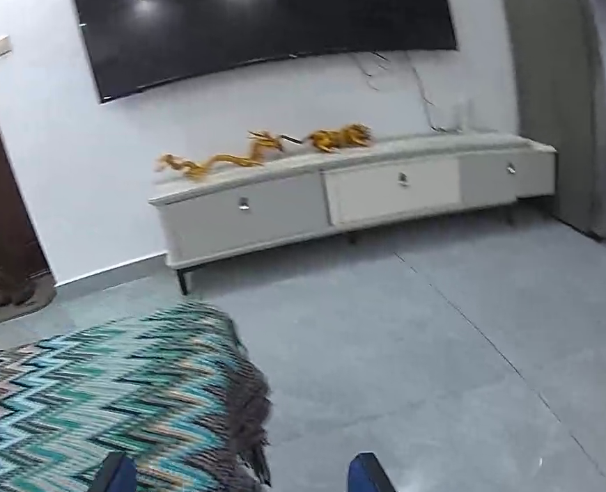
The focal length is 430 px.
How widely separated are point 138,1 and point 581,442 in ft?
6.493

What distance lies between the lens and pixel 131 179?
171.6 cm

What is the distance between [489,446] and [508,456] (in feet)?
0.161

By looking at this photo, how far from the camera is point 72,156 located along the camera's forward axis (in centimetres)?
161.8

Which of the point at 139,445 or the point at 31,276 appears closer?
the point at 139,445

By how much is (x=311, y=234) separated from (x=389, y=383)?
791 mm

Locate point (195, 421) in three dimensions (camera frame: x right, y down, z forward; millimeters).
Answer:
(-86, 141, 318)

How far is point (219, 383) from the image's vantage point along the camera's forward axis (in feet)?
1.231

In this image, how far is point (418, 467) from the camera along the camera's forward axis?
0.756 meters

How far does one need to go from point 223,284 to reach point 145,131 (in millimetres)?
725

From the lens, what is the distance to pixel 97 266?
181.3cm

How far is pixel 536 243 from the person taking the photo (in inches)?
66.52

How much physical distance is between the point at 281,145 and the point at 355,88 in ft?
1.453

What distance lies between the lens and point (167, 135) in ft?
5.558

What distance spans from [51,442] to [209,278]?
142.3 cm

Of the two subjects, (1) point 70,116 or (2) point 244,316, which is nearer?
(2) point 244,316

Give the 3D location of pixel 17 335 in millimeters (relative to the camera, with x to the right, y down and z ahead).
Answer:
(-1271, 339, 1578)

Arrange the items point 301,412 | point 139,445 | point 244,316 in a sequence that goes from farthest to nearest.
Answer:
point 244,316, point 301,412, point 139,445

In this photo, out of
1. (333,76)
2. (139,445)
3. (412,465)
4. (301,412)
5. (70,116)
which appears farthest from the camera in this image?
(333,76)

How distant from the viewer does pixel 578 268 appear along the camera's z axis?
1.452m

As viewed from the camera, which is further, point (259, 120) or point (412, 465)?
point (259, 120)

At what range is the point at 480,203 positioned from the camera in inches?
71.25

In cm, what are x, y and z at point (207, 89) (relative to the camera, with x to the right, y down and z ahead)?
(-36.3, -66.6, 167.1)
